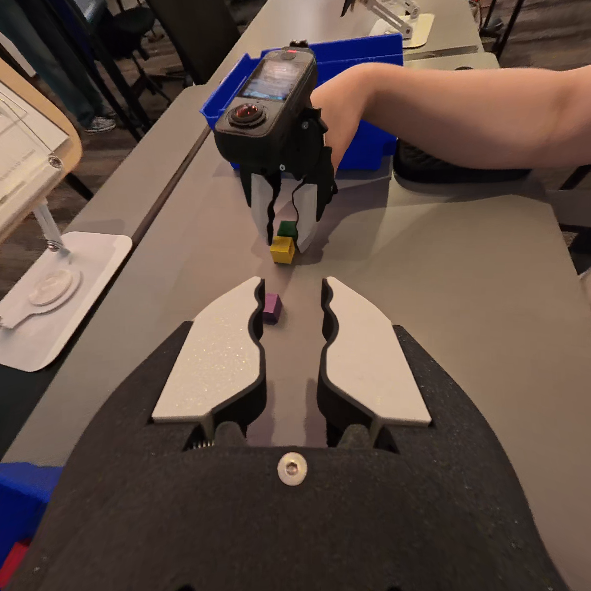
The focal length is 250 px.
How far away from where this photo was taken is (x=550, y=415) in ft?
0.695

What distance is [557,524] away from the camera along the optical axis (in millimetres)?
180

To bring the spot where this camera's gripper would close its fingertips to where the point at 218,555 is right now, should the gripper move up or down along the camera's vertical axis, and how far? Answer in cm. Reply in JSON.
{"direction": "down", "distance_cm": 4.9}

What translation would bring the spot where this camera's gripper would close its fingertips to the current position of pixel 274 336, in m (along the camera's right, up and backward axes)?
(-0.023, -0.056, -0.142)

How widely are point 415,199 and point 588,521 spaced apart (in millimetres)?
352

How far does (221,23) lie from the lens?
105.6 cm

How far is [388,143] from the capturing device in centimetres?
35.5

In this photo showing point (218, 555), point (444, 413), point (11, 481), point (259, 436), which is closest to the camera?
point (218, 555)

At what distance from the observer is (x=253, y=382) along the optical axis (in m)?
0.071

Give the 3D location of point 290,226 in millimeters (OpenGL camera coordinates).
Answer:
(-7, 93, -334)

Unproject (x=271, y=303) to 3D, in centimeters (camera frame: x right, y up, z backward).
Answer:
(-2.8, -0.9, -28.0)

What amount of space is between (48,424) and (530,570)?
40.6 centimetres

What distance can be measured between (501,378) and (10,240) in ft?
8.741

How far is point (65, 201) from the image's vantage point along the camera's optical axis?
1.844 metres

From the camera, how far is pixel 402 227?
336 mm

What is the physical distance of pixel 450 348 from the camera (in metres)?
0.251

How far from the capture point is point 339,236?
13.58 inches

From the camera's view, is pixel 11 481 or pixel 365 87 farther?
pixel 365 87

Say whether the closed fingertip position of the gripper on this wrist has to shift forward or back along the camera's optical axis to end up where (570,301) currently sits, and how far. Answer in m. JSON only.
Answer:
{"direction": "forward", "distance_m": 0.111}

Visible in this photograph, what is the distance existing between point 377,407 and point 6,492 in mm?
312

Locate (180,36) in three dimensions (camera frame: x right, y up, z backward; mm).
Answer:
(-414, 932, -893)

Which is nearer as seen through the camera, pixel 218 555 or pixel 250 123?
pixel 218 555

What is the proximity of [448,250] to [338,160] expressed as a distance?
0.174 metres

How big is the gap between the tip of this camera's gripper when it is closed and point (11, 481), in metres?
0.216

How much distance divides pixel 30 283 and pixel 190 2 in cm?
120.3

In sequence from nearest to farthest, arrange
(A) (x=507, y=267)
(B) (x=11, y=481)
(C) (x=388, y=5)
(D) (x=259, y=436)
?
(B) (x=11, y=481) < (D) (x=259, y=436) < (A) (x=507, y=267) < (C) (x=388, y=5)

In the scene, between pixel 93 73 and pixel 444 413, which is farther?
pixel 93 73
